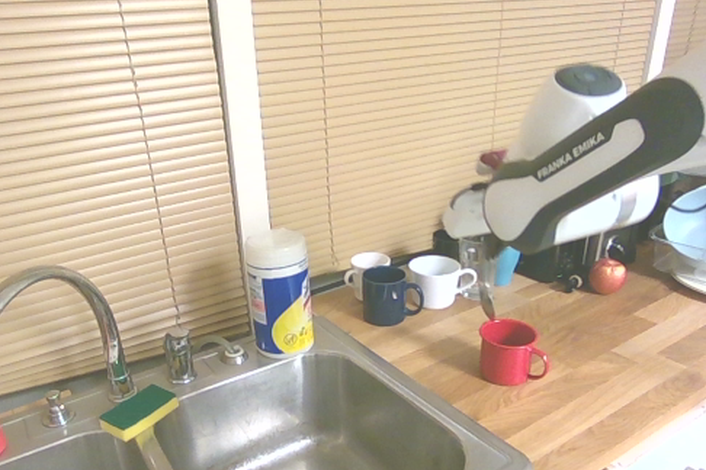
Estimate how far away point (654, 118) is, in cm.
44.1
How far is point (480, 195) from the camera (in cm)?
74.9
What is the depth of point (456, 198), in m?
0.75
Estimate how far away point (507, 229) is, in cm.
60.8
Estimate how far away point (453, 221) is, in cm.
77.6
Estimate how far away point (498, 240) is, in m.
0.85
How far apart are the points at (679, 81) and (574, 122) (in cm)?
18.2
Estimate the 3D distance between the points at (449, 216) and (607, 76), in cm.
25.0
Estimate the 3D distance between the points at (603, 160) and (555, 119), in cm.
15.0
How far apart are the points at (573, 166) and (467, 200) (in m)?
0.23
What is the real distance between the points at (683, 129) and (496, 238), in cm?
41.7
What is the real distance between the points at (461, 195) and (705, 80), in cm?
33.7
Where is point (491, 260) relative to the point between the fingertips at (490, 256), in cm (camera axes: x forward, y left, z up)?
-1.2, 0.2, -0.7
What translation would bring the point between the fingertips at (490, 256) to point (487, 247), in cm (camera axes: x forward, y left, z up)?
-2.1, 1.2, 1.3
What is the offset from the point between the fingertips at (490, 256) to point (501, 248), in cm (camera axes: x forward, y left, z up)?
-3.7, -0.5, 1.0
